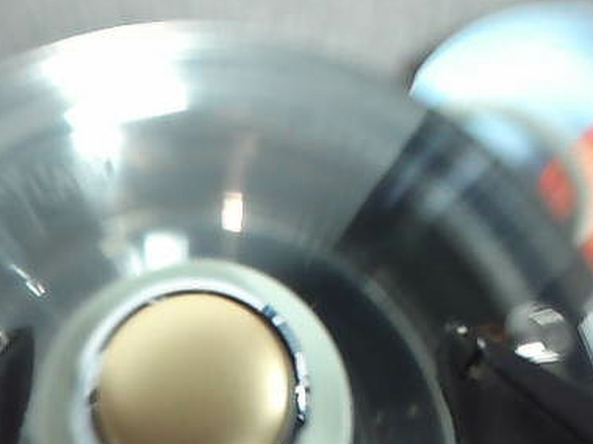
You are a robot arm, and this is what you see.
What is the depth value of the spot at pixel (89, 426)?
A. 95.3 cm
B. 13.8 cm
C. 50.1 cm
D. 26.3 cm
B
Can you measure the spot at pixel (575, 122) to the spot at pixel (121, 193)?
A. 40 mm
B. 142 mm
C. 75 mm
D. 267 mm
D
